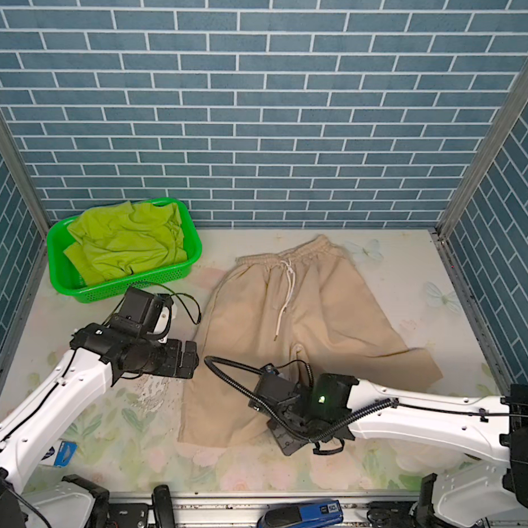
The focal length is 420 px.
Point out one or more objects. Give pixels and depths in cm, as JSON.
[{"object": "blue black stapler", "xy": [277, 523], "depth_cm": 70.5}, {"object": "black remote-like device", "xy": [163, 506], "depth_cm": 75.0}]
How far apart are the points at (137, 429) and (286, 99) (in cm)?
80.8
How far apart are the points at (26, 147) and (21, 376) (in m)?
0.574
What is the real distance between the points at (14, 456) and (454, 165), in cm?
116.5
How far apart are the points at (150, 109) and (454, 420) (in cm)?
88.0
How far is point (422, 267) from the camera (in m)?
1.174
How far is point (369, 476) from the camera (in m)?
0.812
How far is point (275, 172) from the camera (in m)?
1.128
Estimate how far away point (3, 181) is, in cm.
106.9
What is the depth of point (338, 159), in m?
1.097
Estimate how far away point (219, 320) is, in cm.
102.4
